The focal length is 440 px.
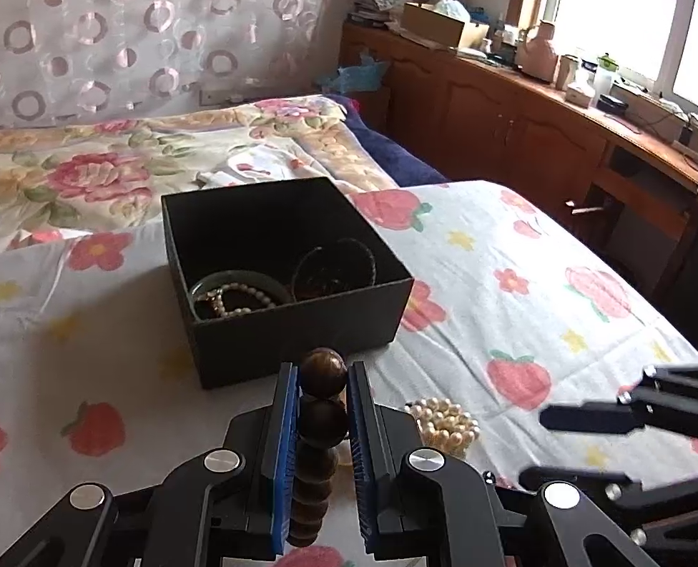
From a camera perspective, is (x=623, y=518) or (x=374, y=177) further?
(x=374, y=177)

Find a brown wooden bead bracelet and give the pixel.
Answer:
(321, 452)

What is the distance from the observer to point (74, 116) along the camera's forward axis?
1.600 m

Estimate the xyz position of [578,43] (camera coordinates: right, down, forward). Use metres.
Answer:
(1.055, -1.058, 1.572)

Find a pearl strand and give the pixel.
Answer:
[239, 302]

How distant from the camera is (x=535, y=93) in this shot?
1318 mm

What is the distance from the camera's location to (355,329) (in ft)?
0.851

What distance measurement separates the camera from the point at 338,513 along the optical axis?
19.5cm

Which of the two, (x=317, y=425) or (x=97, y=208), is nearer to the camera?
(x=317, y=425)

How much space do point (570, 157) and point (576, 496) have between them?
1.466m

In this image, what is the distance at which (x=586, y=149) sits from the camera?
1.218 m

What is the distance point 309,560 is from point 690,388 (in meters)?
0.218

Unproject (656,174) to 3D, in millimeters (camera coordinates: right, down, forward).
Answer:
(1000, -337, 1140)

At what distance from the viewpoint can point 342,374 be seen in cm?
12.1

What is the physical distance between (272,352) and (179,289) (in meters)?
0.065

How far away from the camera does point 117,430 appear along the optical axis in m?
0.204

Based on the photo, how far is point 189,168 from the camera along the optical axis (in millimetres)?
986

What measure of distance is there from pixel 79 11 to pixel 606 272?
2.010 meters

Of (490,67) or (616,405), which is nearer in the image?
(616,405)
